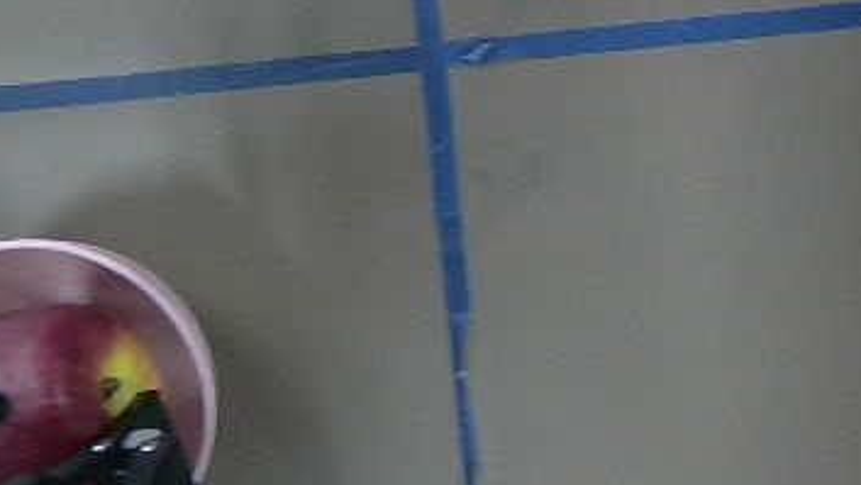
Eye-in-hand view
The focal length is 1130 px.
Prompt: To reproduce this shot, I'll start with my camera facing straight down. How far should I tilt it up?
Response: approx. 11°

